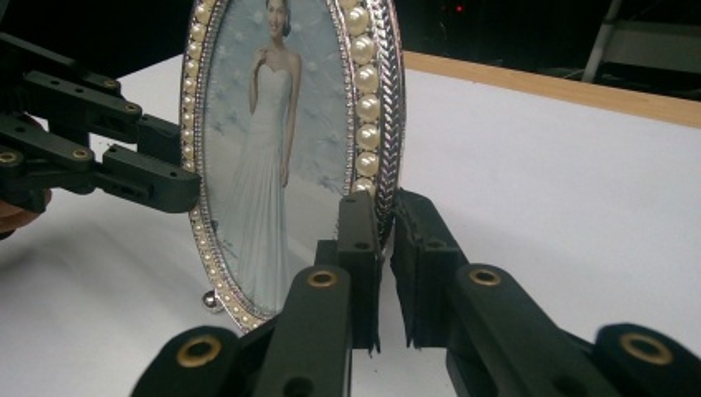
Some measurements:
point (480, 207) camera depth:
9.3 in
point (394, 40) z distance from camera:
3.5 in
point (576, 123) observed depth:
12.1 in
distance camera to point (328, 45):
3.8 in
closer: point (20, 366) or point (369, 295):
Point (369, 295)
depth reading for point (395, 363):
6.5 in
